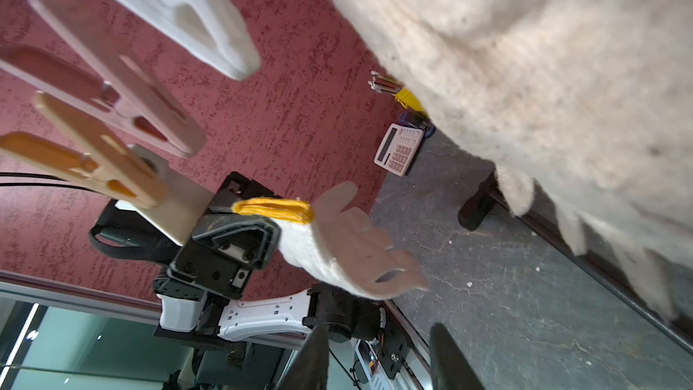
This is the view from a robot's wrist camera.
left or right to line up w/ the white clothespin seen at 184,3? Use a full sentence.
To bring the tool in line with the white clothespin seen at 184,3, nudge it left.

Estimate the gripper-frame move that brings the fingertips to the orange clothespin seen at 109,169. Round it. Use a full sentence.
Relative to the gripper's fingertips, the orange clothespin seen at 109,169 is positioned 18 cm to the left, 2 cm up and 10 cm forward.

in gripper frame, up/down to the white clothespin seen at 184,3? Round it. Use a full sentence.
According to the wrist camera, the white clothespin seen at 184,3 sits relative to the claw's center line at 10 cm up.

